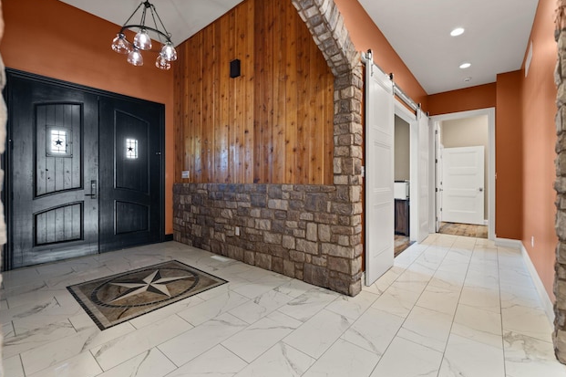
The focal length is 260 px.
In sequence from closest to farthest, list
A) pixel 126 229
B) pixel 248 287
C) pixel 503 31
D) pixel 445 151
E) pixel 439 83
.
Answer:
pixel 248 287, pixel 503 31, pixel 126 229, pixel 439 83, pixel 445 151

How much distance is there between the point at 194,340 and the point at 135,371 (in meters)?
0.39

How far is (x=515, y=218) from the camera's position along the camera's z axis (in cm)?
451

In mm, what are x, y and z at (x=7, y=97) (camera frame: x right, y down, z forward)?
(-3319, -1100, 3150)

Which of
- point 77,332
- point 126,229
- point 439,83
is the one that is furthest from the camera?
point 439,83

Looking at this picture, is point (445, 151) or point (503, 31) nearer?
point (503, 31)

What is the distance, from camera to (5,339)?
5.83ft

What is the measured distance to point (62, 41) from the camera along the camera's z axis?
11.6 ft

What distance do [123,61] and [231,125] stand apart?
220cm

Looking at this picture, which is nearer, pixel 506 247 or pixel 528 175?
pixel 528 175

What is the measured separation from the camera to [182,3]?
138 inches

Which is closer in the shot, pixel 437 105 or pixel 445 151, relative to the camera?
pixel 437 105

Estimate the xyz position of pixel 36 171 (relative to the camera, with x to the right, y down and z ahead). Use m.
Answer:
(-3.15, -0.22, 3.35)

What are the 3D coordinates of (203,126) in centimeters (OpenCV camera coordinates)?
(-125, -98, 411)

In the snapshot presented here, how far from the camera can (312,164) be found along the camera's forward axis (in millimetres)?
2773

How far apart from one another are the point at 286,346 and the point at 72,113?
408 centimetres

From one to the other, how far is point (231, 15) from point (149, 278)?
356 cm

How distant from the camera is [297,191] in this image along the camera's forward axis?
2.87m

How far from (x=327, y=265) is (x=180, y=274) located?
171 centimetres

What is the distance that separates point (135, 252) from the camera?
3.96 meters

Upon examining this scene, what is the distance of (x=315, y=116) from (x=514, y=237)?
4.36 meters

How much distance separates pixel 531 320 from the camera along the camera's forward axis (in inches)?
81.8

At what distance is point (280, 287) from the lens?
269cm
